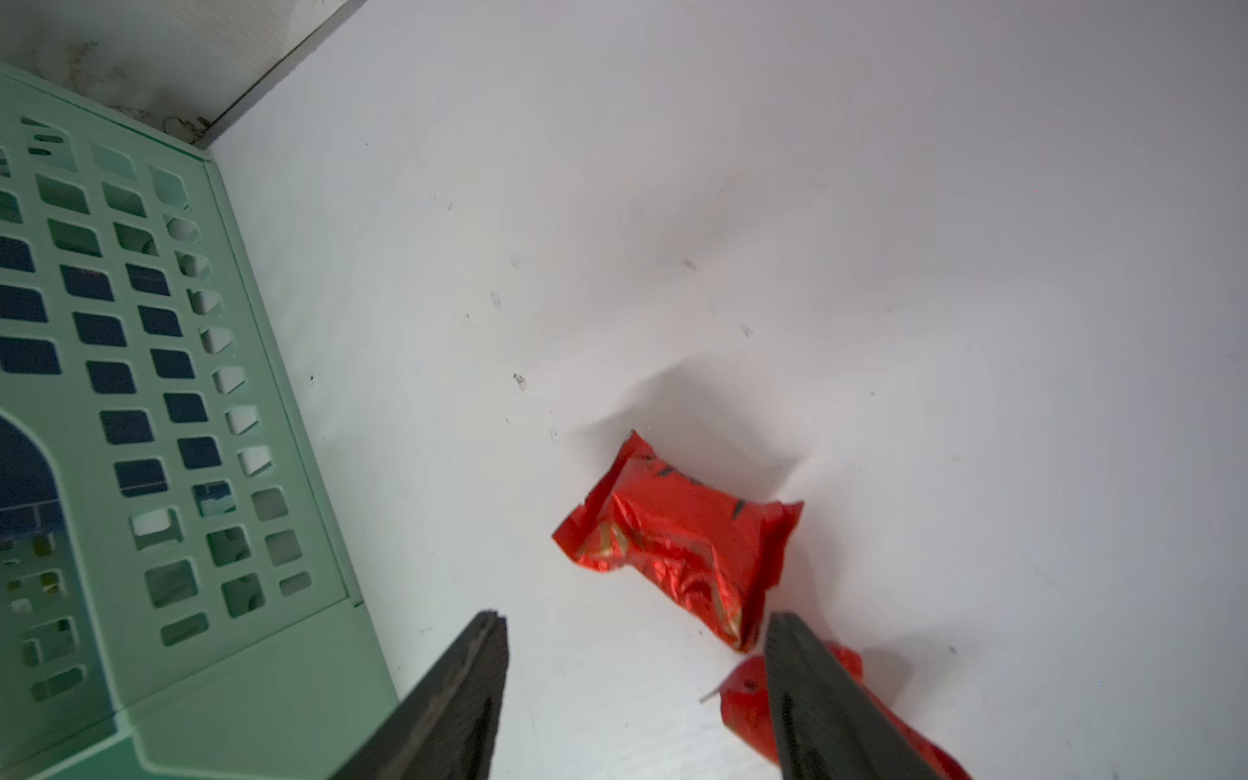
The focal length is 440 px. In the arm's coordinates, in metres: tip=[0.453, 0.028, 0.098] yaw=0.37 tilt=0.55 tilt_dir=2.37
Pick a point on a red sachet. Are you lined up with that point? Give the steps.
Red sachet: pixel (704, 543)
Spot straight below the gripper: (666, 555)
Offset right in the picture ~ 0.013 m
Offset up in the picture ~ 0.007 m
Picture right, in the arm's axes = (cos(yaw), sin(yaw)) = (cos(0.37), sin(0.37)) = (0.932, 0.362)
Picture up, in the arm's axes = (-sin(yaw), cos(yaw)) = (-0.362, 0.932)
Move = offset right * picture right + offset up * picture up = 0.013 * (0.932, 0.362) + 0.007 * (-0.362, 0.932) = (0.010, 0.011) m
Goal = tip + move = (0.453, 0.028) + (0.010, 0.011) = (0.463, 0.039) m
Distance to move = sqrt(0.010**2 + 0.011**2) = 0.015 m
Lined up (within 0.02 m)? 0.015 < 0.02, so yes
